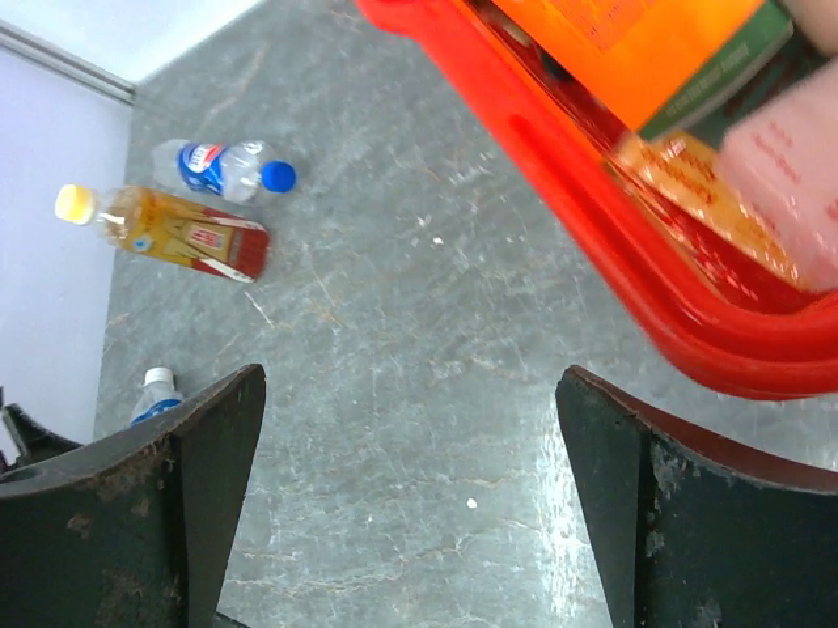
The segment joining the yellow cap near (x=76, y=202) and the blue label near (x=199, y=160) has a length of 15.7 centimeters.
